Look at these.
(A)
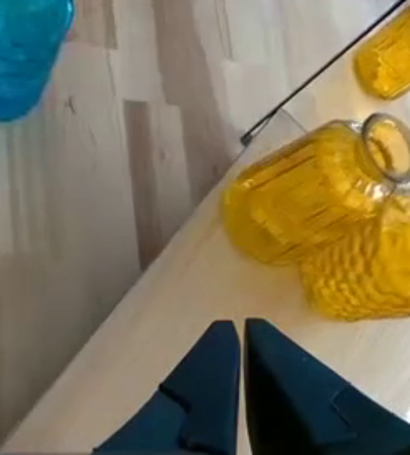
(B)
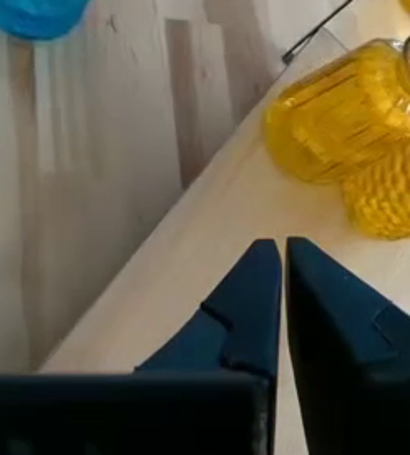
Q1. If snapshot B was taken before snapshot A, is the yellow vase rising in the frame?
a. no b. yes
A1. a

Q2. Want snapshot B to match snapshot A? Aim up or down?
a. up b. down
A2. a

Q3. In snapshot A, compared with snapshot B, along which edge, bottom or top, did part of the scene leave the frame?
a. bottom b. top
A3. a

